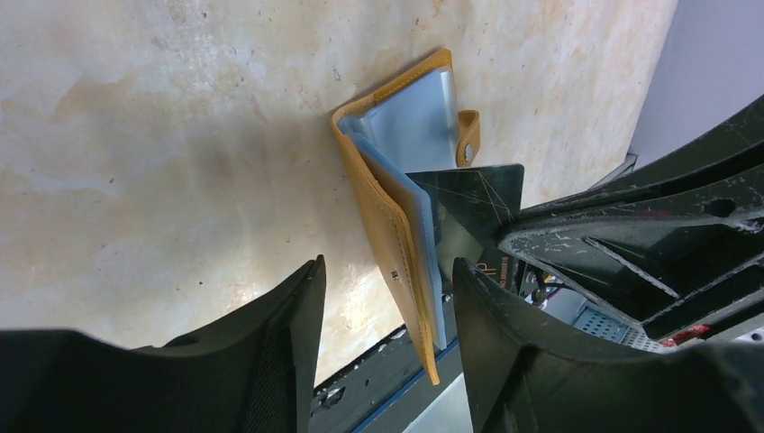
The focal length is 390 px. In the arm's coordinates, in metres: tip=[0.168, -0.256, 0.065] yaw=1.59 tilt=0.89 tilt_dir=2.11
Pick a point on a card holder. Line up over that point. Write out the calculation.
Card holder: pixel (386, 200)
Spot straight below the gripper: (388, 267)
Error right in the image ≈ 0.000 m
Error up in the image ≈ 0.028 m
Image right, in the arm's axes = (cos(yaw), sin(yaw)) = (cos(1.59), sin(1.59)) = (-0.019, 1.000)
Image up, in the arm's axes = (-sin(yaw), cos(yaw)) = (-1.000, -0.019)
Move = error right · image right + error up · image up = 0.000 · (-0.019, 1.000) + 0.028 · (-1.000, -0.019) = (-0.028, -0.001) m
Goal = tip + move = (0.168, -0.256) + (-0.028, -0.001) = (0.140, -0.257) m
Distance to move = √((-0.028)² + (-0.001)²) = 0.028 m
Already lined up (within 0.02 m)? 0.028 ≥ 0.02, so no
